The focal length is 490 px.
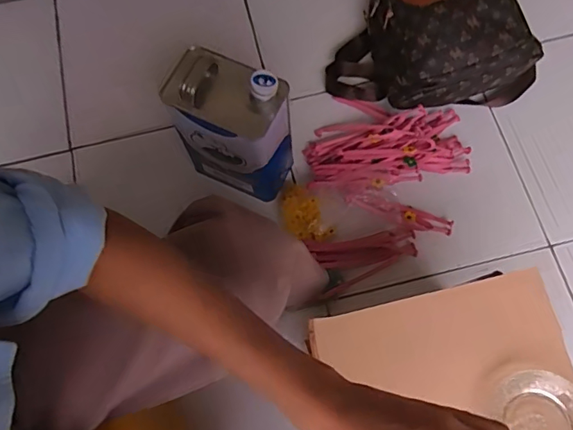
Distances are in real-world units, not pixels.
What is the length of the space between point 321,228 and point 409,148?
0.663ft

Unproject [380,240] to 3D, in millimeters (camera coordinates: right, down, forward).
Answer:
(159, 44, 828)

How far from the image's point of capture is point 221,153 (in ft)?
2.473

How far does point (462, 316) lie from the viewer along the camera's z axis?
0.566 metres

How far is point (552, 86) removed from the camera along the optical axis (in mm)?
916

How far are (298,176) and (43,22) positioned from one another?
65.6 cm

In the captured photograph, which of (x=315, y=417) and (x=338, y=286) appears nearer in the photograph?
(x=315, y=417)

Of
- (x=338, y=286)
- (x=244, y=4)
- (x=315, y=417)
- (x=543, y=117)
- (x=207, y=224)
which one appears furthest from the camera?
(x=244, y=4)

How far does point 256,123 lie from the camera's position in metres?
0.747

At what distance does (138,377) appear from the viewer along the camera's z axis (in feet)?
1.520

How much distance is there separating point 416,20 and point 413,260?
39.8cm

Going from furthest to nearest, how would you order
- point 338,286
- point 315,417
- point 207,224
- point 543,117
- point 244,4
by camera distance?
point 244,4 → point 543,117 → point 338,286 → point 207,224 → point 315,417

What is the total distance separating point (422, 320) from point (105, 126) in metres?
0.933

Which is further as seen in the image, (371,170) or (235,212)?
(371,170)

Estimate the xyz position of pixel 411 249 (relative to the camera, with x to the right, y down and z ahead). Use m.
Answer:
(0.211, 0.058, 0.831)

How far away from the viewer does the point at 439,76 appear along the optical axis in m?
0.820

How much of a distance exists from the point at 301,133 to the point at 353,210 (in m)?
0.187

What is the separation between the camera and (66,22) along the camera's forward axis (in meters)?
1.053

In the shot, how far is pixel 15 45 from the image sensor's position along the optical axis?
3.518ft

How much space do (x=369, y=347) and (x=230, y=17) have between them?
0.851 metres

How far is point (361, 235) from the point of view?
83.6 centimetres

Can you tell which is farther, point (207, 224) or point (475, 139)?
point (475, 139)

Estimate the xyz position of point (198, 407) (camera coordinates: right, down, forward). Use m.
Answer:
(-0.114, 0.249, 0.638)
